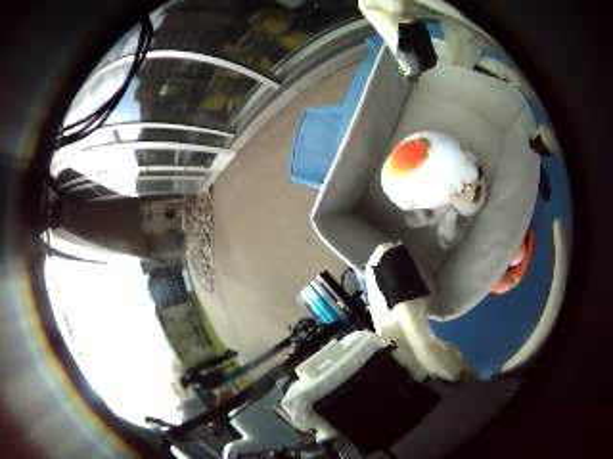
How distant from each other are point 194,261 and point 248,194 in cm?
536.2

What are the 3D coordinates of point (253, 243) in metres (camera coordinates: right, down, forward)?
(-0.827, 0.273, 2.219)

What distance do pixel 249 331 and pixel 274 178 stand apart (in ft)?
11.686

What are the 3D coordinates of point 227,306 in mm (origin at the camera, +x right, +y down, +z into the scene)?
(-2459, 2509, 3808)

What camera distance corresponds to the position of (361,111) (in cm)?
14.1

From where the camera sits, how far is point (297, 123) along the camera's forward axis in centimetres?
141.8

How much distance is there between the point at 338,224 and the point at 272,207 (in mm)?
1661

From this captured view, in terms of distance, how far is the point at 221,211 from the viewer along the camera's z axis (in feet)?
10.251

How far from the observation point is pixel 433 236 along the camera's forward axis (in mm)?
208

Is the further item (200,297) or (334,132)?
(200,297)

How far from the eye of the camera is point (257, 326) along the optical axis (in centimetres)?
259.1

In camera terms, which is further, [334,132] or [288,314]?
[288,314]

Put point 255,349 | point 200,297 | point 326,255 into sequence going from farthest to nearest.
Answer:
point 200,297
point 255,349
point 326,255

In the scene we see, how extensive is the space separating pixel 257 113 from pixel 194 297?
8187 mm

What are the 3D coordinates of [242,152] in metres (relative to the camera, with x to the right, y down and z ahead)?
(-1.125, -1.325, 2.264)

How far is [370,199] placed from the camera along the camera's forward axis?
28.5 centimetres

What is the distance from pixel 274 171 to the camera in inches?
67.91

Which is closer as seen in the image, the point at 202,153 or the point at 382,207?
the point at 382,207

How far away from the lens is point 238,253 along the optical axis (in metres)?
2.663

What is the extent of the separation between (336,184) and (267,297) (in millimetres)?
2384

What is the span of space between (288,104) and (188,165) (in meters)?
2.430

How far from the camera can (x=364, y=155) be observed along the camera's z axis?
8.11 inches

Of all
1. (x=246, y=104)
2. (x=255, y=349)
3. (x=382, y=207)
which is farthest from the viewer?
(x=255, y=349)
